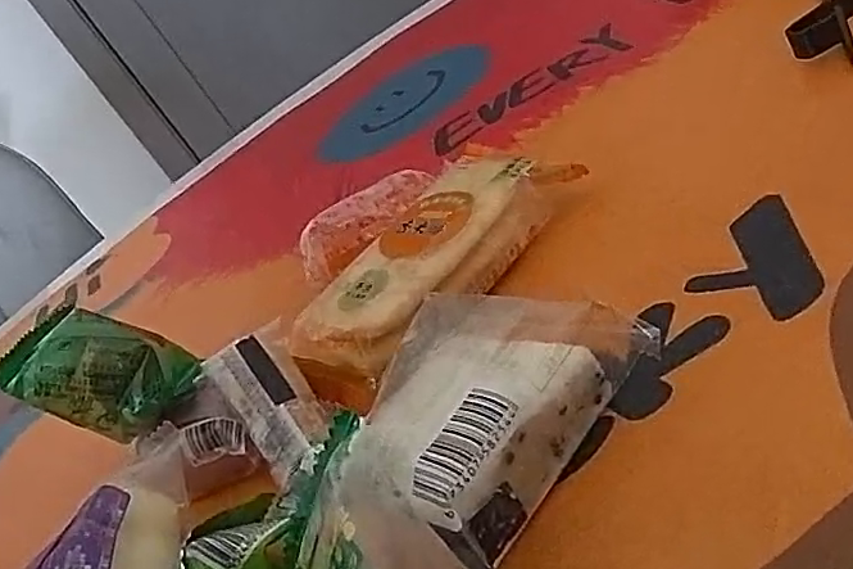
the green packet near (x=107, y=376) grasp width (centimeters) = 3
the green packet near (x=107, y=376) distance to camera (centimeters) = 27
